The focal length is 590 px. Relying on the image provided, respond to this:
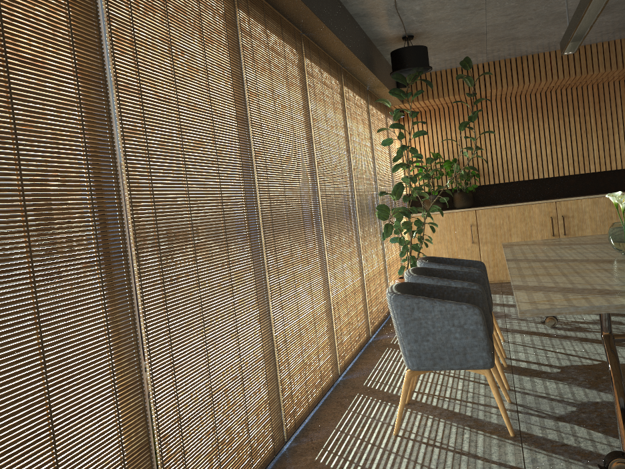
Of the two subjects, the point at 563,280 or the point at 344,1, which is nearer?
the point at 563,280

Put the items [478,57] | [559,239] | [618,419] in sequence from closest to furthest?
1. [618,419]
2. [559,239]
3. [478,57]

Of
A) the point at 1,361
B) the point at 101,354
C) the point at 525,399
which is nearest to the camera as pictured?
the point at 1,361

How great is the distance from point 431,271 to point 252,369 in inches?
88.9

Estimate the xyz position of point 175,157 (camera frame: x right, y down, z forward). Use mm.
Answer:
(-660, -371, 2842)

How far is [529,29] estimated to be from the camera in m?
7.49

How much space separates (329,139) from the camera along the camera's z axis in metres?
5.73

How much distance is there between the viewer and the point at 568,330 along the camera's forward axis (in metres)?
6.14

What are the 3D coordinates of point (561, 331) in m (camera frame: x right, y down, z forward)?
(2.57, 1.00, 6.12)

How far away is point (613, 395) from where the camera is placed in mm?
3101

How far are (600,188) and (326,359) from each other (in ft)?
23.5

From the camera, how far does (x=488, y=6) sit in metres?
6.36

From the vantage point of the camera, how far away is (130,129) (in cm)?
250

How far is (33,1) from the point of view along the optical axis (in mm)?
2013

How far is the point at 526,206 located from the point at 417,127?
237cm

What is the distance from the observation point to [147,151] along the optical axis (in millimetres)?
2612

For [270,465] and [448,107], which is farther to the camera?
[448,107]

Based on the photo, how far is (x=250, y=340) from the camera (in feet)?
11.4

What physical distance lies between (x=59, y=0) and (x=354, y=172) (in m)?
4.72

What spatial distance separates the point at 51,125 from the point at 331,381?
11.6 feet

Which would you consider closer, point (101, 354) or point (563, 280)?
point (101, 354)

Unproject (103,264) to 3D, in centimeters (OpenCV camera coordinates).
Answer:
(-79, 11, 225)

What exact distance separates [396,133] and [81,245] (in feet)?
28.4
